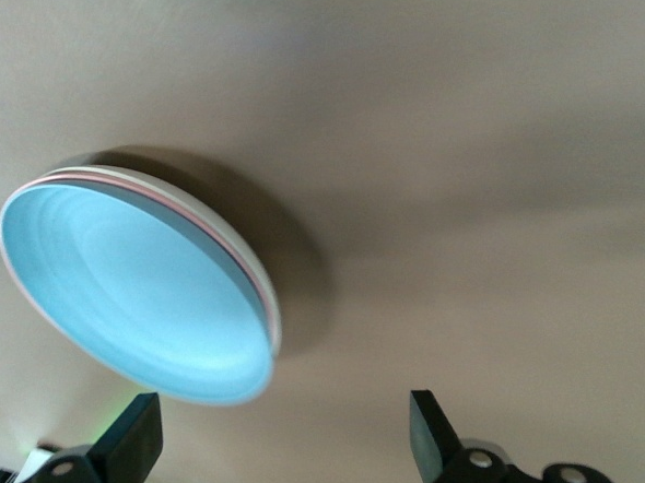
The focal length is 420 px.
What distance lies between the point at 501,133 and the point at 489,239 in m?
0.059

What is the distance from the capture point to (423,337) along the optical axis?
283 millimetres

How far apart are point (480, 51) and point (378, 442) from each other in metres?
0.338

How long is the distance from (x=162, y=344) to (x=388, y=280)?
19.7 centimetres

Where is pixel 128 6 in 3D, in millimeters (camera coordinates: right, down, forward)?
(-94, -114, 201)

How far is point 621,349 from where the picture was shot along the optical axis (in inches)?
9.45

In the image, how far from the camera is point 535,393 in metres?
0.284

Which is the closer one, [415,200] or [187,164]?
[415,200]

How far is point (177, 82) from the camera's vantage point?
219mm

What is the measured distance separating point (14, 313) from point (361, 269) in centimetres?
40.2

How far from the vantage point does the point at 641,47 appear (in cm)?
15.4

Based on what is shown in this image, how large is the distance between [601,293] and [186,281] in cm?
24.8

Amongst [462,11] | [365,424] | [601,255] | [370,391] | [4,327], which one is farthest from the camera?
[4,327]

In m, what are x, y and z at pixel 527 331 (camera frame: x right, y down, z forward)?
(0.122, 0.054, 0.253)

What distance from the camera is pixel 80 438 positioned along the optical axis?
64.6 cm

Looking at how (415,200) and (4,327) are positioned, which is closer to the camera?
(415,200)

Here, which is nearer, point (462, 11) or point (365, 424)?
point (462, 11)

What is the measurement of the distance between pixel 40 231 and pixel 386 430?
1.035 ft

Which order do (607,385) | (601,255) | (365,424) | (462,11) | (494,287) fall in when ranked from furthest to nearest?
(365,424) → (607,385) → (494,287) → (601,255) → (462,11)

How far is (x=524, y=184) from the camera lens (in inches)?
7.80

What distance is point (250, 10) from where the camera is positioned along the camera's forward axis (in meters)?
0.186

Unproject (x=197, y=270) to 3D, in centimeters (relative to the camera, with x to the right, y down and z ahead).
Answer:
(-8.3, 1.9, 27.7)

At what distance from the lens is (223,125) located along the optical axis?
8.91 inches
